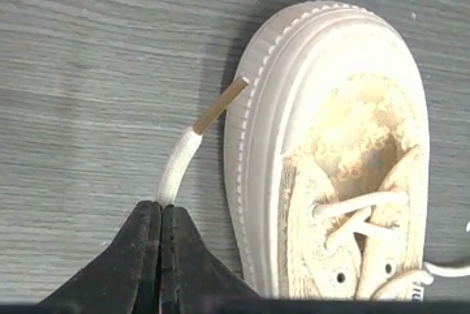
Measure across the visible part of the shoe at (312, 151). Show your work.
Real size ≈ 9.4 cm
Edges: (224, 153), (428, 149)
Apparent size = √((428 − 224)² + (153 − 149)²) = 204 px
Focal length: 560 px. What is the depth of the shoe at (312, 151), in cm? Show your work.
Depth = focal length × real size ÷ apparent size = 560 × 9.4 ÷ 204 = 25.8 cm
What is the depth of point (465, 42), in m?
0.318
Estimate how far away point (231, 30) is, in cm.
27.2
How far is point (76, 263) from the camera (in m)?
0.261
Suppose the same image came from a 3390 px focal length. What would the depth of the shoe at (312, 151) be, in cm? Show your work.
Depth = focal length × real size ÷ apparent size = 3390 × 9.4 ÷ 204 = 156.2 cm
